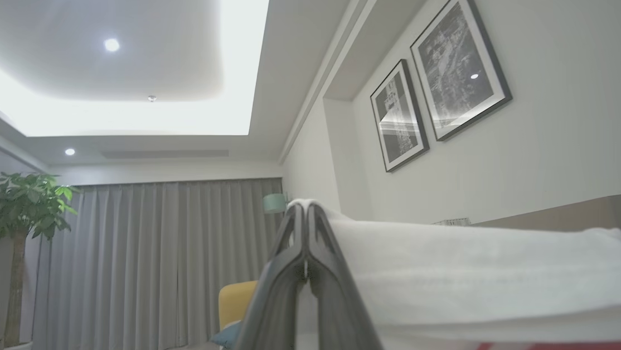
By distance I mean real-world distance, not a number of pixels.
Kindly provide the distance between the point at (x=97, y=236) and the point at (x=528, y=135). About 4.19 metres
2 metres: is the point at (x=528, y=135) farther than that from the camera? (Y/N) N
For my depth test, please say which of the point at (x=190, y=239) and the point at (x=518, y=118) is the farther object. The point at (x=190, y=239)
Which is nearer to us in this shot, the point at (x=135, y=103) or the point at (x=195, y=228)? The point at (x=135, y=103)
Say the depth of the point at (x=97, y=236). About 3.21 metres
Find the real distance, not the image one, between the point at (x=190, y=239) and the point at (x=518, y=118). About 3.57 metres
